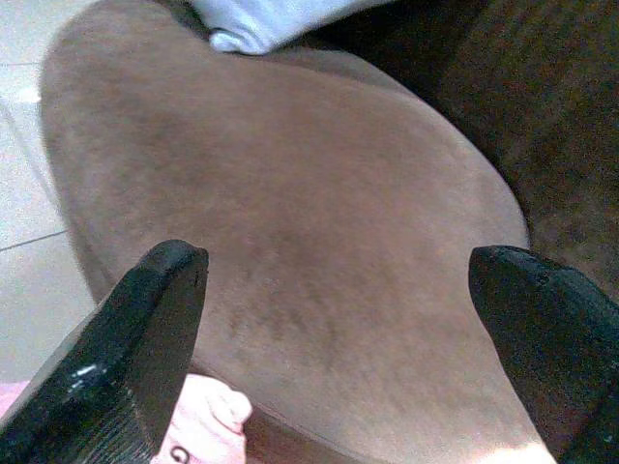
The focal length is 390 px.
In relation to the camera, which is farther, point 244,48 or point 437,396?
point 244,48

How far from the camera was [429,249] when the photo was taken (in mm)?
341

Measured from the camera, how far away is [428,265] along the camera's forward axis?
329 millimetres

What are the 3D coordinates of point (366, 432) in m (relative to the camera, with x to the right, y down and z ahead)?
(0.037, 0.134, 0.259)

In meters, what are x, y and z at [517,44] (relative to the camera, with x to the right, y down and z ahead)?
(0.263, -0.235, 0.496)

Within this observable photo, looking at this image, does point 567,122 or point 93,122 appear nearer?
point 93,122

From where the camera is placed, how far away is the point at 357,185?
1.172 feet

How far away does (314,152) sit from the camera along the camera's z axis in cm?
36.5

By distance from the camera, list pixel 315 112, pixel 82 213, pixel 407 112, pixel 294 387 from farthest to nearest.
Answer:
pixel 407 112
pixel 315 112
pixel 82 213
pixel 294 387

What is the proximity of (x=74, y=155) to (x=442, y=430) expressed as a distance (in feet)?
1.164

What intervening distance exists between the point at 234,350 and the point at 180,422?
0.179ft

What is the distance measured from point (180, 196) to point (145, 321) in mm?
252

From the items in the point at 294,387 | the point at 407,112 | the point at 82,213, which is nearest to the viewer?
the point at 294,387

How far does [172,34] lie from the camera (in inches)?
16.93

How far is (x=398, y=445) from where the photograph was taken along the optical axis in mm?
262

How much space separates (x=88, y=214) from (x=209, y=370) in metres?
0.156

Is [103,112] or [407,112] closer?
[103,112]

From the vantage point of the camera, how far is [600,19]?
442 mm

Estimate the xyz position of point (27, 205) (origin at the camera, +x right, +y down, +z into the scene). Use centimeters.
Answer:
(-51.3, -4.5, 70.8)

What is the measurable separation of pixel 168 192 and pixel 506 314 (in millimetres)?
266

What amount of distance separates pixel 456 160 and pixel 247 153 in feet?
0.896

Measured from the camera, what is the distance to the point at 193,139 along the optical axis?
33.3 cm

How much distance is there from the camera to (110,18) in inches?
17.55
